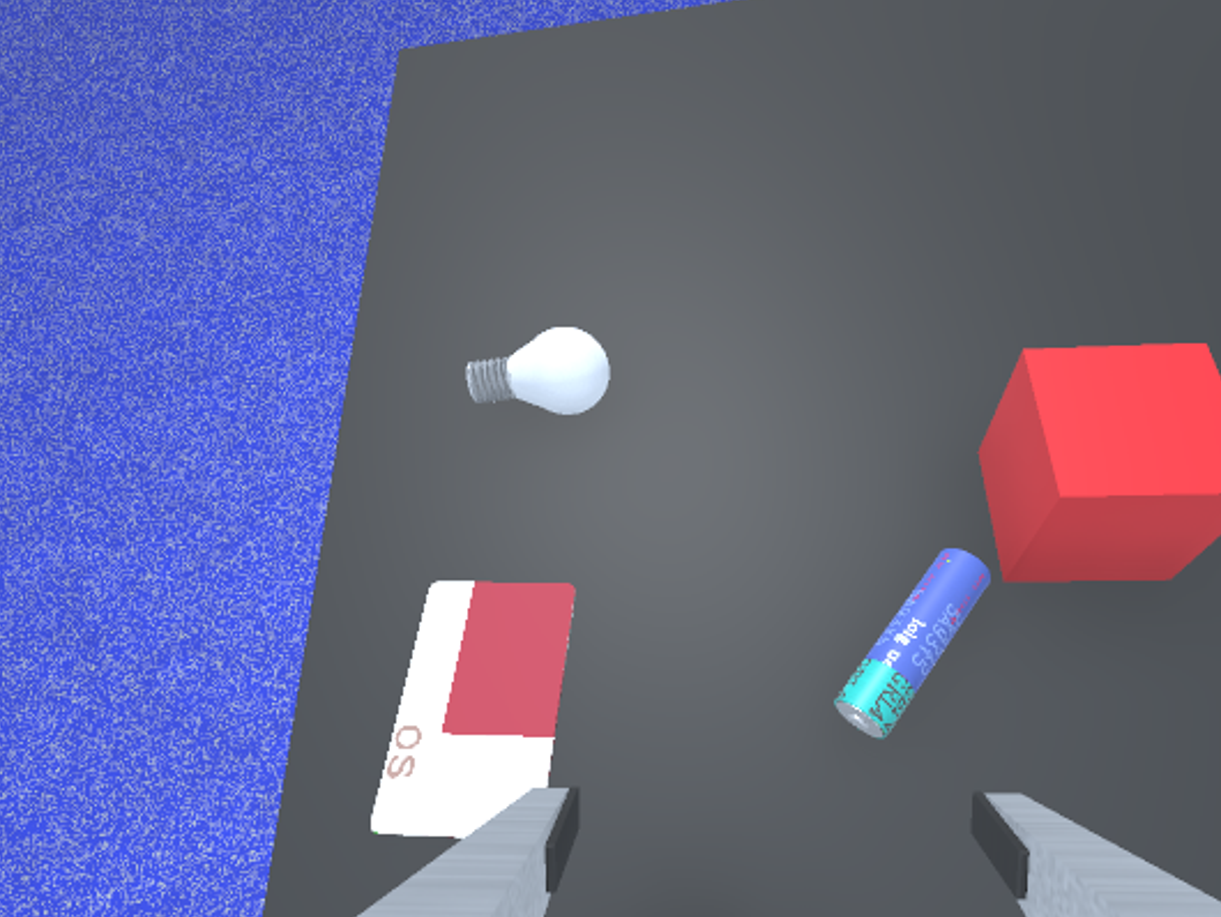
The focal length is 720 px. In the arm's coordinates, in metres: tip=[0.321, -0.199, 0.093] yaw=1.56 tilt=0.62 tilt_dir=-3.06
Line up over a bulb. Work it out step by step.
Bulb: at (544, 374)
Spot straight below the gripper: (769, 870)
Gap right in the picture ≈ -0.080 m
Gap up in the picture ≈ 0.167 m
Picture right, in the arm's axes = (cos(yaw), sin(yaw)) = (cos(1.56), sin(1.56)) = (0.011, 1.000)
Picture up, in the arm's axes = (-sin(yaw), cos(yaw)) = (-1.000, 0.011)
Move = gap right × picture right + gap up × picture up = -0.080 × (0.011, 1.000) + 0.167 × (-1.000, 0.011) = (-0.168, -0.078) m
Target = tip + move = (0.321, -0.199) + (-0.168, -0.078) = (0.153, -0.277) m
Length of the move = √((-0.168)² + (-0.078)²) = 0.185 m
Already lined up (within 0.02 m)? 0.185 ≥ 0.02, so no
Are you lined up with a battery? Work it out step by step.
Battery: at (913, 643)
Spot straight below the gripper: (769, 870)
Gap right in the picture ≈ 0.045 m
Gap up in the picture ≈ 0.062 m
Picture right, in the arm's axes = (cos(yaw), sin(yaw)) = (cos(1.56), sin(1.56)) = (0.011, 1.000)
Picture up, in the arm's axes = (-sin(yaw), cos(yaw)) = (-1.000, 0.011)
Move = gap right × picture right + gap up × picture up = 0.045 × (0.011, 1.000) + 0.062 × (-1.000, 0.011) = (-0.062, 0.046) m
Target = tip + move = (0.321, -0.199) + (-0.062, 0.046) = (0.259, -0.153) m
Length of the move = √((-0.062)² + 0.046²) = 0.077 m
Lined up (within 0.02 m)? 0.077 ≥ 0.02, so no
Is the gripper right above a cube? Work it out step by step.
Cube: at (1113, 464)
Spot straight below the gripper: (769, 870)
Gap right in the picture ≈ 0.100 m
Gap up in the picture ≈ 0.102 m
Picture right, in the arm's axes = (cos(yaw), sin(yaw)) = (cos(1.56), sin(1.56)) = (0.011, 1.000)
Picture up, in the arm's axes = (-sin(yaw), cos(yaw)) = (-1.000, 0.011)
Move = gap right × picture right + gap up × picture up = 0.100 × (0.011, 1.000) + 0.102 × (-1.000, 0.011) = (-0.101, 0.101) m
Target = tip + move = (0.321, -0.199) + (-0.101, 0.101) = (0.220, -0.098) m
Length of the move = √((-0.101)² + 0.101²) = 0.143 m
Lined up (within 0.02 m)? 0.143 ≥ 0.02, so no
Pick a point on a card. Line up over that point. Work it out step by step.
Card: at (475, 706)
Spot straight below the gripper: (769, 870)
Gap right in the picture ≈ -0.096 m
Gap up in the picture ≈ 0.049 m
Picture right, in the arm's axes = (cos(yaw), sin(yaw)) = (cos(1.56), sin(1.56)) = (0.011, 1.000)
Picture up, in the arm's axes = (-sin(yaw), cos(yaw)) = (-1.000, 0.011)
Move = gap right × picture right + gap up × picture up = -0.096 × (0.011, 1.000) + 0.049 × (-1.000, 0.011) = (-0.050, -0.095) m
Target = tip + move = (0.321, -0.199) + (-0.050, -0.095) = (0.271, -0.294) m
Length of the move = √((-0.050)² + (-0.095)²) = 0.107 m
Already lined up (within 0.02 m)? 0.107 ≥ 0.02, so no
